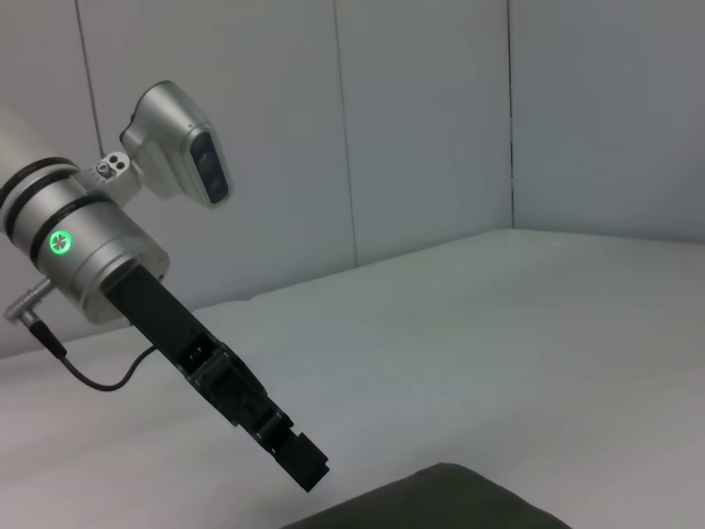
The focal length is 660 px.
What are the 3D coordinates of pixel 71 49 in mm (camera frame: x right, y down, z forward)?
(-335, -254, 786)

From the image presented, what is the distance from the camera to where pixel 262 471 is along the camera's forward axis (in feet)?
1.532

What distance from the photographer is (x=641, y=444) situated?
0.458 meters

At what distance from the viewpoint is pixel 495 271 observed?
0.977 meters

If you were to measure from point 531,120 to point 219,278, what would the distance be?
63.1 centimetres

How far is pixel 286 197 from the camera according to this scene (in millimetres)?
992

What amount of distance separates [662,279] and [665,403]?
38.2 centimetres

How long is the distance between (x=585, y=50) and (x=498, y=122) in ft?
0.660

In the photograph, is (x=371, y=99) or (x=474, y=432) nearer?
(x=474, y=432)

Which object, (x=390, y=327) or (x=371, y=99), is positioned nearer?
(x=390, y=327)

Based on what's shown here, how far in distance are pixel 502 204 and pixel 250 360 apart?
28.79 inches

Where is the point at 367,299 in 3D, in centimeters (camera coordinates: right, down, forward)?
(1.2, 4.3, 89.7)

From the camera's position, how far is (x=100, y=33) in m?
0.804

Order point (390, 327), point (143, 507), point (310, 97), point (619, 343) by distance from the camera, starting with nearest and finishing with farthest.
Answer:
point (143, 507) → point (619, 343) → point (390, 327) → point (310, 97)

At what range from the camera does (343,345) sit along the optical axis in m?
0.721

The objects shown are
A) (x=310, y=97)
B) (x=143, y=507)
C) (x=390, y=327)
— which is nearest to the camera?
(x=143, y=507)

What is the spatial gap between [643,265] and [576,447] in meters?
0.545

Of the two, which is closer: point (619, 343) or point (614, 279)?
point (619, 343)

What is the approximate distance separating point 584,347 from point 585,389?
100 mm

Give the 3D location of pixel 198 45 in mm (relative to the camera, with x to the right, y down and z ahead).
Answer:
(-209, -289, 878)

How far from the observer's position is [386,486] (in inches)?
16.18

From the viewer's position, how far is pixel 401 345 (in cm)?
70.3

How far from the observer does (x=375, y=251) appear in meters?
1.109
